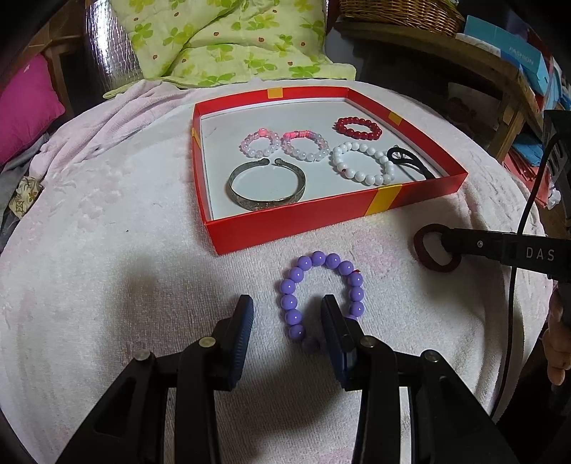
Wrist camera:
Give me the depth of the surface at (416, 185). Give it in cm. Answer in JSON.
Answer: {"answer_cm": 15.0}
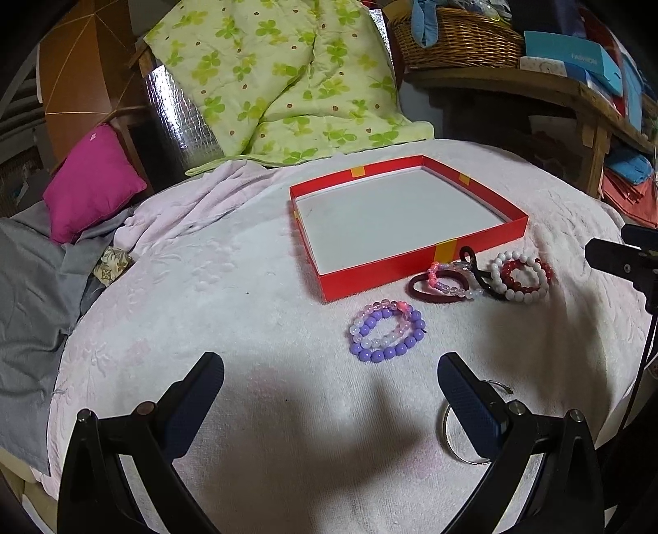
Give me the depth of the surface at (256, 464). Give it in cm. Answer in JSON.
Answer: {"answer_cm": 14.2}
